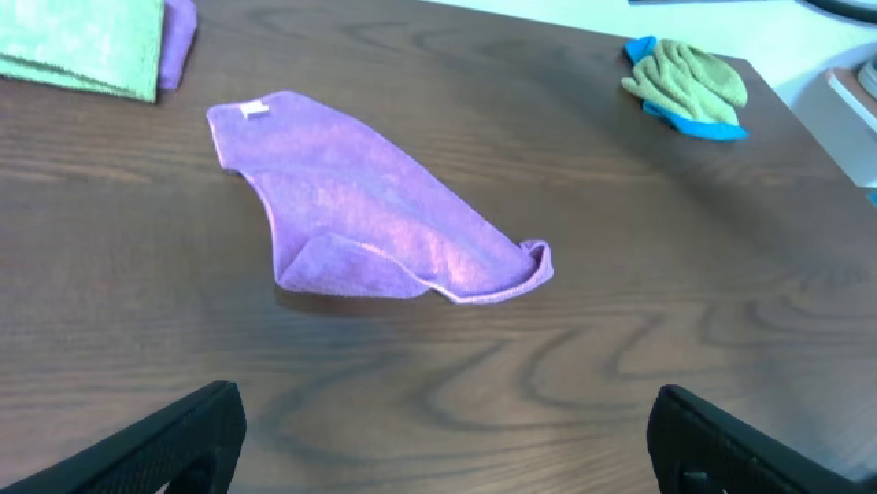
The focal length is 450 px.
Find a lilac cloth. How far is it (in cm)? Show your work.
Position in the image: (378, 235)
Edge pixels: (213, 133), (471, 302)
Apparent span = √((471 - 213)² + (302 - 133)²) = 308 px
Physical span ≈ 28.2 cm
Distance from the camera = focal length × physical span / apparent span = 450 × 28.2 / 308 = 41.2 cm
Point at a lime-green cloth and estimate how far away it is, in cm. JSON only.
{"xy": [683, 80], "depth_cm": 68.7}
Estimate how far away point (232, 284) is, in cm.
34.6
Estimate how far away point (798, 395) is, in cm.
47.6
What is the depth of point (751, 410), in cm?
44.5
